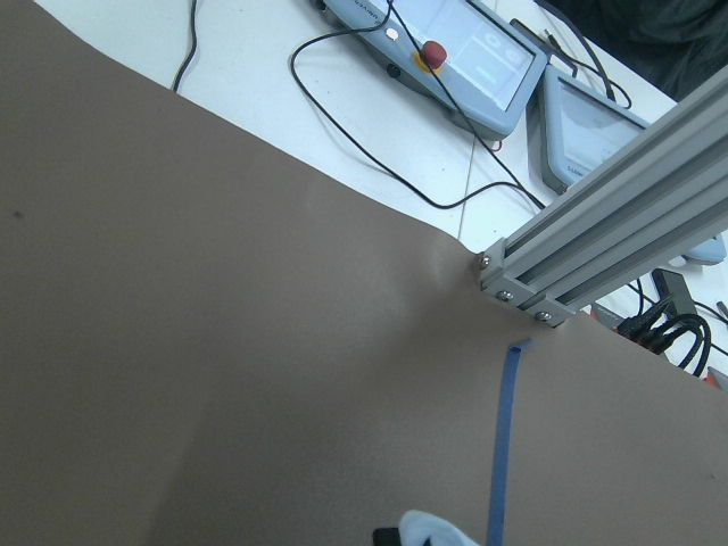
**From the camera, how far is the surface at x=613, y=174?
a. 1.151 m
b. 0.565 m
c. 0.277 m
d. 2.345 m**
c

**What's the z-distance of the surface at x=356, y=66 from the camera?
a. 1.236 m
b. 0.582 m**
b

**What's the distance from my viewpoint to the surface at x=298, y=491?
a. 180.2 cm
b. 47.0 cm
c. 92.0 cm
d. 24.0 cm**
d

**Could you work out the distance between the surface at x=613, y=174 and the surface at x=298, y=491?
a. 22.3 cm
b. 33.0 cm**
a

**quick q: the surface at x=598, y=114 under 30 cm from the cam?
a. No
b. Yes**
a

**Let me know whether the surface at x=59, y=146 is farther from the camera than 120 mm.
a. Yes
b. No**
a

